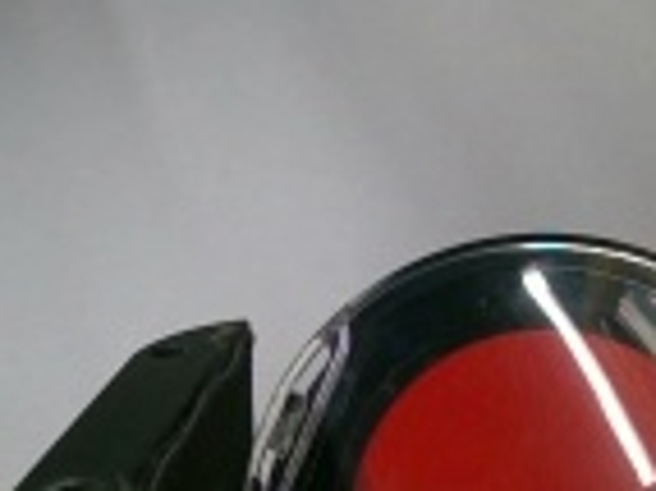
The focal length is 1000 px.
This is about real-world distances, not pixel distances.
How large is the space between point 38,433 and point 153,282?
0.036 m

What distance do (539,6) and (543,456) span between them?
167 millimetres

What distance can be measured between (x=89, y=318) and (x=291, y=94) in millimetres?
67

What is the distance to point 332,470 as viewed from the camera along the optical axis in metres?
0.087

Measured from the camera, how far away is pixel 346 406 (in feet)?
0.295

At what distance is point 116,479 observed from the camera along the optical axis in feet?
0.230

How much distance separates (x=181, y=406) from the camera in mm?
80

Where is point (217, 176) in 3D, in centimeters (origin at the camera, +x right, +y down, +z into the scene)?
(-2.2, -1.4, 21.5)

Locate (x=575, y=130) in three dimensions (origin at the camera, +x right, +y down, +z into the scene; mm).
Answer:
(52, -24, 207)

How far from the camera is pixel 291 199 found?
0.208 m

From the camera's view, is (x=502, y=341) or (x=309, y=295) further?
(x=309, y=295)

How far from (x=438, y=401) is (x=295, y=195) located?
0.123 meters

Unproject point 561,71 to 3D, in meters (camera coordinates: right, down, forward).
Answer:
(0.052, -0.038, 0.218)

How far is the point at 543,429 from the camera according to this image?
0.086 metres

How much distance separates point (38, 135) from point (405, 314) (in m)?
0.159

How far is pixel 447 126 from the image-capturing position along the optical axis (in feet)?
0.700

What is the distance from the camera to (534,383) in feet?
0.288

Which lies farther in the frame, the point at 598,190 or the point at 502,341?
the point at 598,190

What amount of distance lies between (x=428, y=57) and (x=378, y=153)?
3.0cm

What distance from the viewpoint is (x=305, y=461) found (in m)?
0.088
